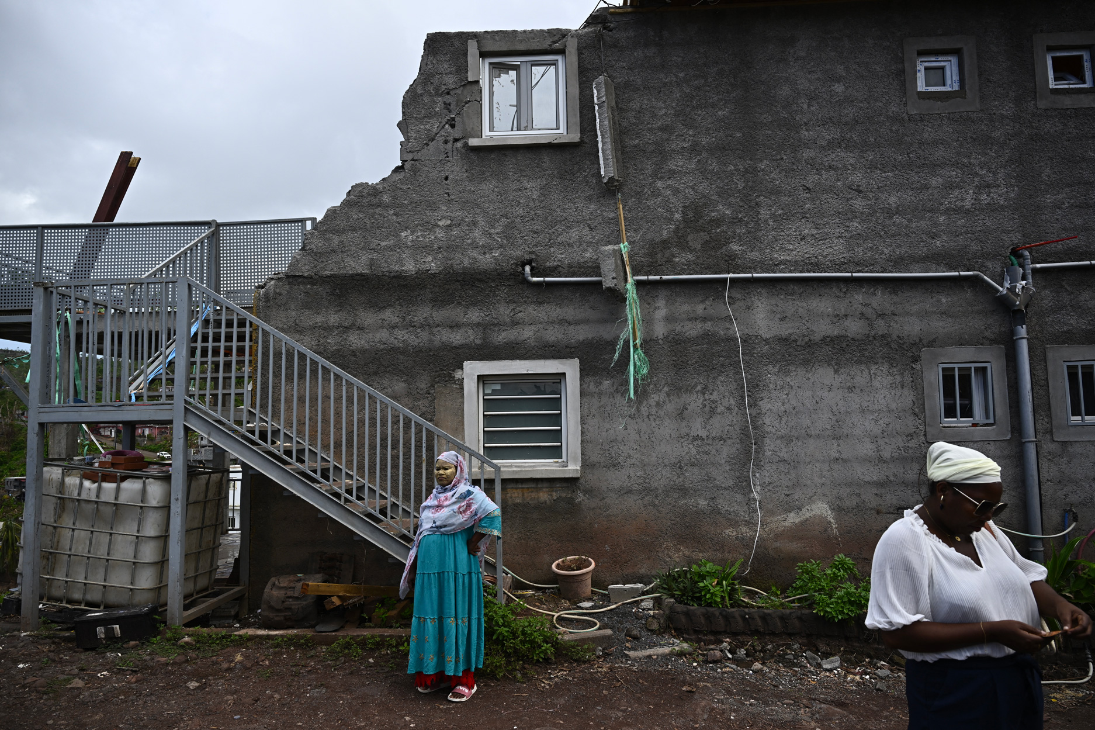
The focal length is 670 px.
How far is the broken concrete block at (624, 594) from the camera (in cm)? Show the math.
Edges: (607, 590), (645, 588)
Actual size ≈ 36.1 cm
Size in the image = sqrt((645 - 607)^2 + (590 - 588)^2) = 38 px
Distance from the camera = focal length * actual size / size in the image = 670 * 36.1 / 38 = 636.5 cm
